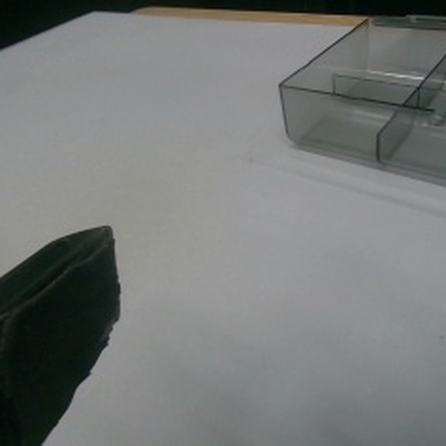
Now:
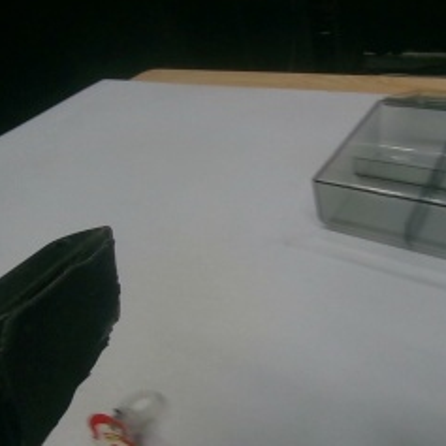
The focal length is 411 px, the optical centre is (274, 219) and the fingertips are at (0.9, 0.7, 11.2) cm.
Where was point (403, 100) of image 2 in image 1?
[395, 18]
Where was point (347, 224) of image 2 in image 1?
[318, 144]
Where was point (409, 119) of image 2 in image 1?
[399, 38]
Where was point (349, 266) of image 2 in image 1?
[314, 184]
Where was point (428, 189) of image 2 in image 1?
[410, 109]
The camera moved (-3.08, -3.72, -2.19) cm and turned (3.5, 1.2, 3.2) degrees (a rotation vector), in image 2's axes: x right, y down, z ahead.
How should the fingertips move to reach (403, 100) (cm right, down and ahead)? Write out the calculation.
In image 1: (395, 18)
Lens distortion: small
With the camera's turn undone = (395, 18) rotated by (-3.5, -1.2, -3.2) degrees = (372, 43)
Disparity in y = 43 - 100 = -57 px
Pixels from centre = 43 - 219 = -176 px
Depth = (focal length · move down - pixels from centre · move ahead) / disparity = (411 · (-3.72) - (-176) · (-2.19)) / (-57) = (-1528.92 - 385.44) / (-57) = -1914.36 / (-57) = 33.6 cm
Right of the camera = (x - centre x) · depth / focal length = (403 - 274) · 33.6 / 411 = 10.5 cm
Down from the camera = (y - centre y) · depth / focal length = (100 - 219) · 33.6 / 411 = -9.7 cm
From the fingertips = (right, down, depth) - fingertips = (10.5, -9.7, 33.6) - (0.9, 0.7, 11.2) = (9.6, -10.4, 22.4) cm
Would the fingertips close on that exact spot? no
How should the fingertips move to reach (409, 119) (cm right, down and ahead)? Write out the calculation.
In image 1: (399, 38)
Lens distortion: small
With the camera's turn undone = (399, 38) rotated by (-3.5, -1.2, -3.2) degrees = (377, 62)
Disparity in y = 62 - 119 = -57 px
Pixels from centre = 62 - 219 = -157 px
Depth = (focal length · move down - pixels from centre · move ahead) / disparity = (411 · (-3.72) - (-157) · (-2.19)) / (-57) = (-1528.92 - 343.83) / (-57) = -1872.75 / (-57) = 32.9 cm
Right of the camera ≈ 10.9 cm
Down from the camera ≈ -8.1 cm
From the fingertips = (right, down, depth) - fingertips = (10.9, -8.1, 32.9) - (0.9, 0.7, 11.2) = (10.0, -8.8, 21.7) cm
Would the fingertips close on that exact spot? no
